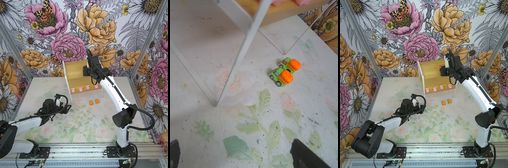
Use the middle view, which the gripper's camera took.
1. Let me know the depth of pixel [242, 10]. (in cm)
7.9 cm
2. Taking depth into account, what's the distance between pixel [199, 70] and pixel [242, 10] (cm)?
17.7 cm
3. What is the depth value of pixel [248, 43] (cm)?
9.8 cm
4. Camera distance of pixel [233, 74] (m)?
0.127 m
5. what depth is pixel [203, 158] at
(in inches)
6.1 in
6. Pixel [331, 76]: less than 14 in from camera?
no
